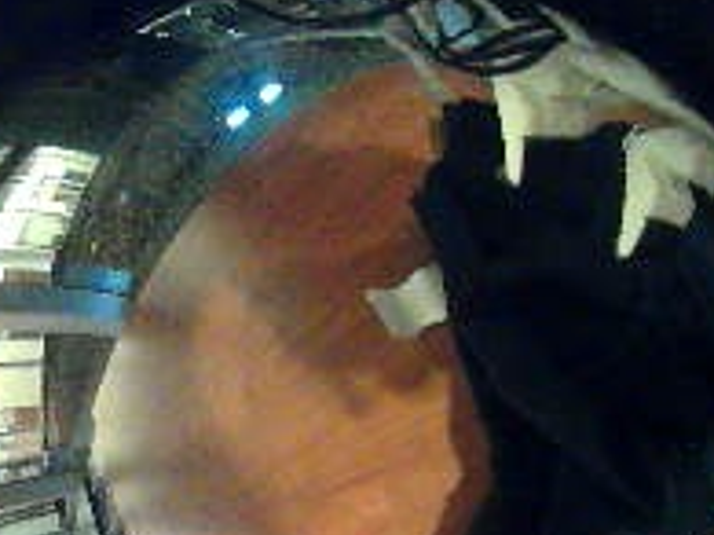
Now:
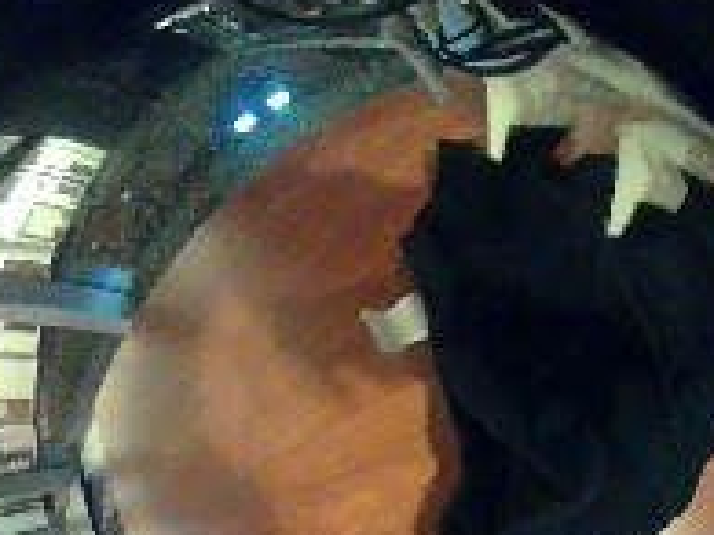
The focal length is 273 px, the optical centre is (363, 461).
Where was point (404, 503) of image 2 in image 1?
[423, 514]
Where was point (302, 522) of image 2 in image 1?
[309, 531]
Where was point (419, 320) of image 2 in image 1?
[435, 298]
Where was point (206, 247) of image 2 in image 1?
[199, 234]
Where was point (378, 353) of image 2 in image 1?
[389, 339]
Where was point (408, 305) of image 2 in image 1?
[420, 282]
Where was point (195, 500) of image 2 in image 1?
[198, 506]
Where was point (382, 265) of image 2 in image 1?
[387, 241]
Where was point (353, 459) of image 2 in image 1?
[364, 463]
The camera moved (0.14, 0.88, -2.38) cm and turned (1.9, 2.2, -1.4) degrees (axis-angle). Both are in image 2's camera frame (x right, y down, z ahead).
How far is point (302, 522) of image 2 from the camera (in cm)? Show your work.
Same point in image 1: (309, 531)
Lens distortion: small
Corrected for the turn = (309, 531) rotated by (-1.9, -2.2, 1.4) degrees = (296, 540)
Shift in y = 540 − 522 = 18 px
Pixels from centre = 540 − 461 = 79 px
Depth = (focal length × move down − pixels from centre × move ahead) / shift = (273 × 0.88 − 79 × (-2.38)) / 18 = (240.24 − (-188.02)) / 18 = 428.26 / 18 = 23.8 cm
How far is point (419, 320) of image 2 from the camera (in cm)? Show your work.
Same point in image 1: (435, 298)
Lens distortion: too large to triangulate
Depth by eye ≈ 17.7 cm
